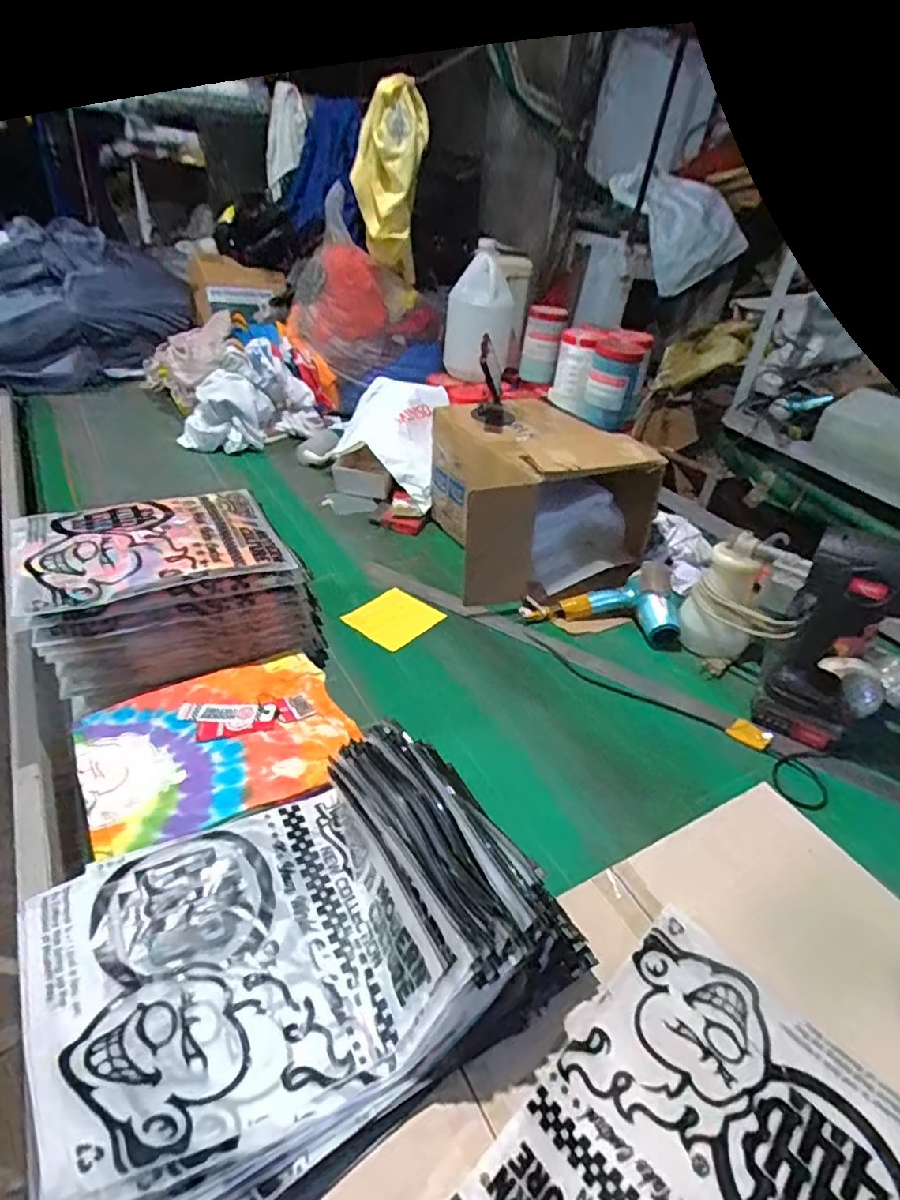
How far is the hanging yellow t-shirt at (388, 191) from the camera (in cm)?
150.2
